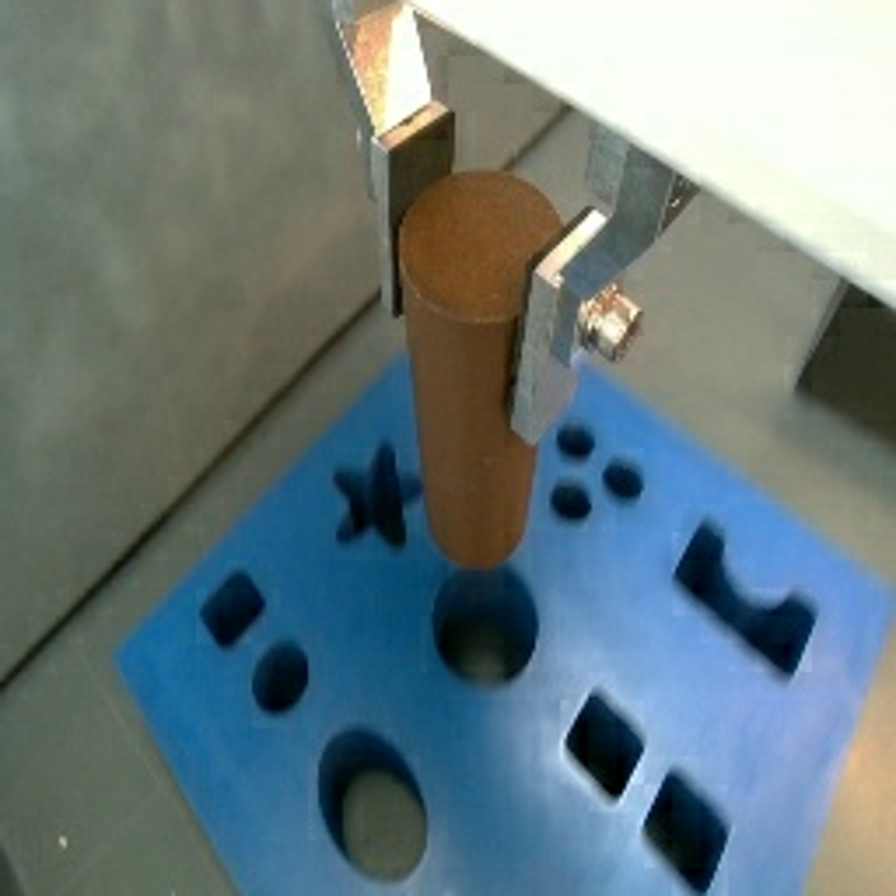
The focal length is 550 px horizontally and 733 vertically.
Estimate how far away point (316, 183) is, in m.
0.364
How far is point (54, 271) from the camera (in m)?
0.280
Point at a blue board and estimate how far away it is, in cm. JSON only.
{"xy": [687, 666], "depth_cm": 21.5}
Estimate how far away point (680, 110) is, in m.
0.070
